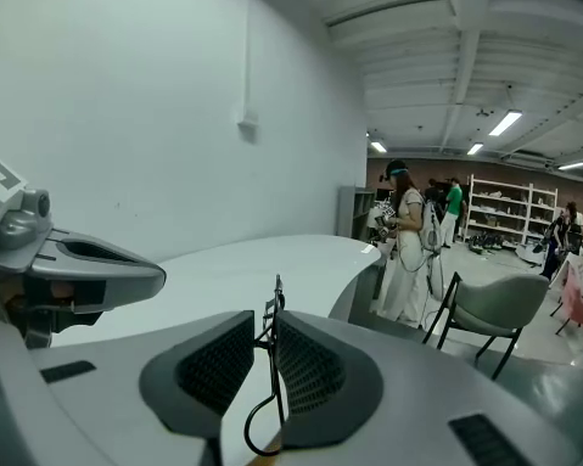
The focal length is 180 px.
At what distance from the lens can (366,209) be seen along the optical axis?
1.930m

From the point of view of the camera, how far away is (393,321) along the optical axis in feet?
4.559

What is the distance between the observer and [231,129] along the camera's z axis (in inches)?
27.20

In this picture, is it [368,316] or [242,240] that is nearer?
[242,240]

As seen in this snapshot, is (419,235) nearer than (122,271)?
No

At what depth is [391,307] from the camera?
1610 mm

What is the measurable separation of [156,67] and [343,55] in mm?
1893

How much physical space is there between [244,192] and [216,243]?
26.6 centimetres

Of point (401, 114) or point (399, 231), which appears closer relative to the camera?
point (399, 231)

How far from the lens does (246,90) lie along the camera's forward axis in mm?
689

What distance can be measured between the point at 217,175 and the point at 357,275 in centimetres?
64.7

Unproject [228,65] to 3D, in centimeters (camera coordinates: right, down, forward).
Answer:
(-25.4, -72.8, 58.6)

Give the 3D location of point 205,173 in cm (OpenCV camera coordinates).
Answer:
(-33.4, -23.2, 64.4)

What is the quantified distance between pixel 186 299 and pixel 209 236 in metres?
0.370

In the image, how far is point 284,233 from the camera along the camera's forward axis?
1109 mm

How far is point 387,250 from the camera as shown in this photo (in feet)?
5.991

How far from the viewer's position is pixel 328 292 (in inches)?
19.30
